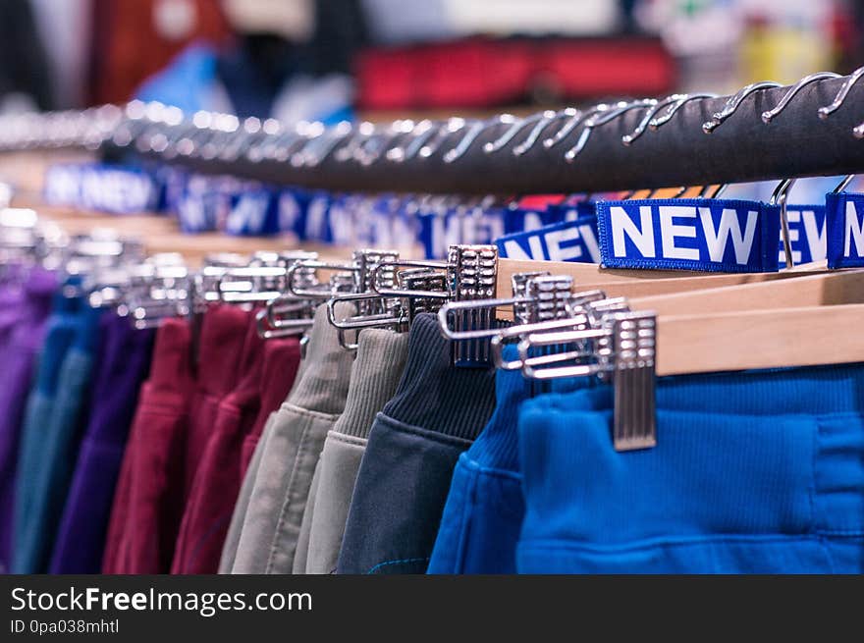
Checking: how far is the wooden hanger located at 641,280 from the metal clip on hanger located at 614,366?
8.8 centimeters

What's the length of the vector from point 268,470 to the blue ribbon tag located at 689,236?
25.2 centimeters

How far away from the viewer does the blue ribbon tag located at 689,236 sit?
80.1 centimeters

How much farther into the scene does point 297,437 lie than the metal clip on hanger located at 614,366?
18.0 centimeters

